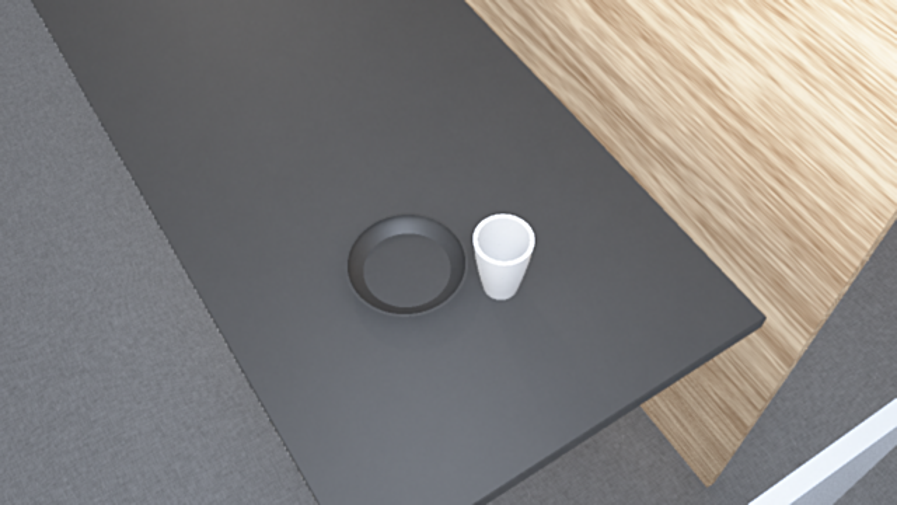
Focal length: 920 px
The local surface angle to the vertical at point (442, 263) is 89 deg.
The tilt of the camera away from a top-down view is 33 deg.
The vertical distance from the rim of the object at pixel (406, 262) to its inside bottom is 17 millimeters.
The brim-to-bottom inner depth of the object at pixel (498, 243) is 104 millimeters.
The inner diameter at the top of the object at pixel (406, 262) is 158 millimeters.
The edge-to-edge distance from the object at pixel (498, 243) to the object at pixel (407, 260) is 18 millimeters.
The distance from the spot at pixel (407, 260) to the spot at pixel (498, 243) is 133 millimeters.
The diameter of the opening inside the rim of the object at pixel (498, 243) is 67 millimeters.
